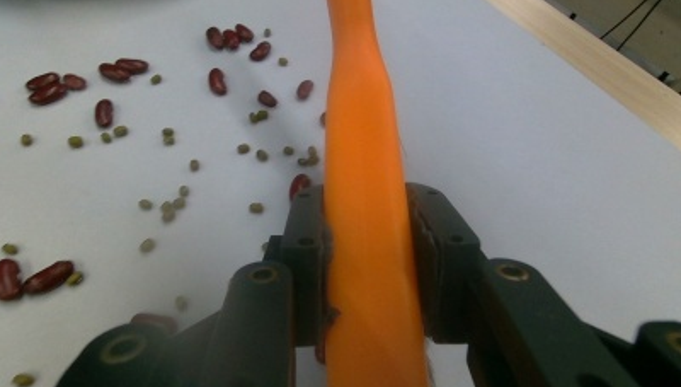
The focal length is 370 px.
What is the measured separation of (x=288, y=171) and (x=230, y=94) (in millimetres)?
57

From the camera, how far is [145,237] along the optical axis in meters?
0.144

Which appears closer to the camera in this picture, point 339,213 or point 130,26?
point 339,213

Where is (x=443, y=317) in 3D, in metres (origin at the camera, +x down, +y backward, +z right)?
(0.026, -0.078, 0.022)

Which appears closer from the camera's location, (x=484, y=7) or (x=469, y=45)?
(x=469, y=45)

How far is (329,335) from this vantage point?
78mm

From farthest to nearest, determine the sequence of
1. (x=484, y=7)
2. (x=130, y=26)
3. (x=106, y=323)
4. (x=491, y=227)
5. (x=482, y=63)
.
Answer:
(x=484, y=7), (x=482, y=63), (x=130, y=26), (x=491, y=227), (x=106, y=323)

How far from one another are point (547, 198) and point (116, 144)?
21.0cm

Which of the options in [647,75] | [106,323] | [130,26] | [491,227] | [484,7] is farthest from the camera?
[647,75]

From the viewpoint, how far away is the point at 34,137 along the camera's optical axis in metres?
0.159

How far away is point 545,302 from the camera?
2.40 inches

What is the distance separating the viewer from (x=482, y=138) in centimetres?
20.5

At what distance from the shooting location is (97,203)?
5.83 inches

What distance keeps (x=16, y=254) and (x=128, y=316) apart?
0.161 ft

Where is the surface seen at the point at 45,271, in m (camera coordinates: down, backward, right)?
(0.028, -0.127, -0.104)

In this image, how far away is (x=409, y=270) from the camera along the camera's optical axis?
0.272 ft

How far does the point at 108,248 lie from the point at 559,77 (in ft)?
0.909

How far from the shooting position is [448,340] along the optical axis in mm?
79

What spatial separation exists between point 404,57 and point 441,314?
0.192 m

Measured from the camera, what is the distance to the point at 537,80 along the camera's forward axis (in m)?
0.242

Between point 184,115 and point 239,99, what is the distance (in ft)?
0.093

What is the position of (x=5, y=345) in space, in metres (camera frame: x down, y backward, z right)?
(0.049, -0.117, -0.109)

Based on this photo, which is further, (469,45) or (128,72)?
(469,45)
